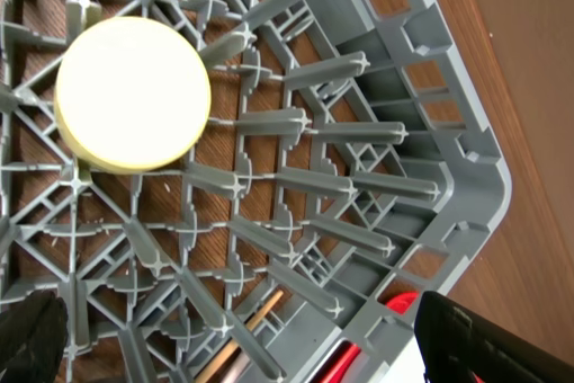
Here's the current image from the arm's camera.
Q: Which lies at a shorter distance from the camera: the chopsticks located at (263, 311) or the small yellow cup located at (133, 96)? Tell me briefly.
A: Looks like the small yellow cup.
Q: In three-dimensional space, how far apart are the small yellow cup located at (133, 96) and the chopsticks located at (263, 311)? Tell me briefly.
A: Around 8.4 in, point to point.
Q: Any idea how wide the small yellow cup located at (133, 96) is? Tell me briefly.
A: Just about 2.2 in.
